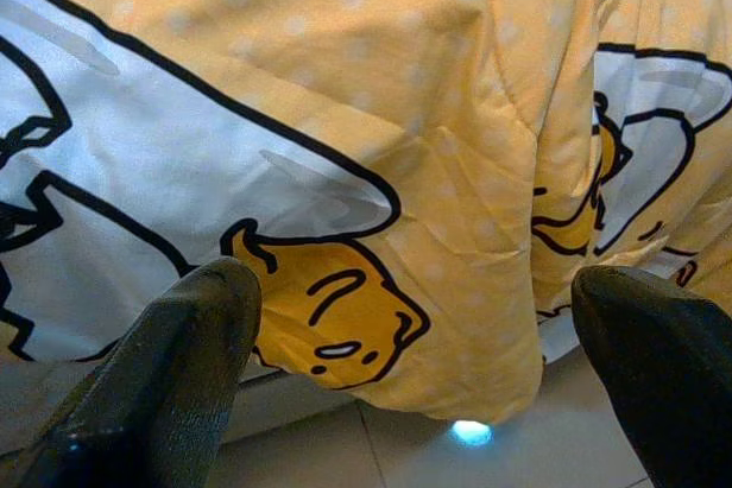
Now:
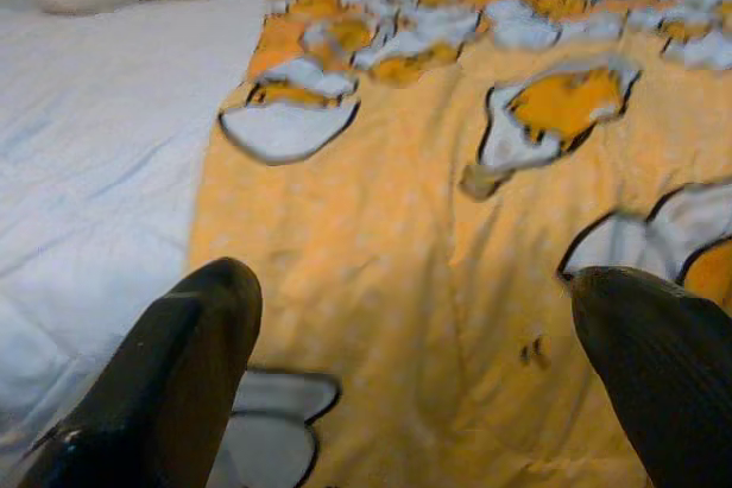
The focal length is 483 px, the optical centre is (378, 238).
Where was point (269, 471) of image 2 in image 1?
out of view
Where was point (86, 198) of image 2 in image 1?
out of view
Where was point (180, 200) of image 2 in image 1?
out of view
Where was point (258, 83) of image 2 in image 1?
out of view
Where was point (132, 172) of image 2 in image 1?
out of view
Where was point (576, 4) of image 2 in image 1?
out of view
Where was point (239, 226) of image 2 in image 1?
out of view
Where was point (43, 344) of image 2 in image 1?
out of view
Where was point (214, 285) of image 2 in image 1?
on the gripper
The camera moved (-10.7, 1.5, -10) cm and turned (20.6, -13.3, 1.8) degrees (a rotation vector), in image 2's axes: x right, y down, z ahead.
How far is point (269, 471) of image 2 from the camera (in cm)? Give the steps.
Match in image 1: out of view, so can't triangulate
Depth by eye ~ 37.3 cm
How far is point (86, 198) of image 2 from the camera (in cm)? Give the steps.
Match in image 1: out of view, so can't triangulate
Depth by eye ~ 42.0 cm
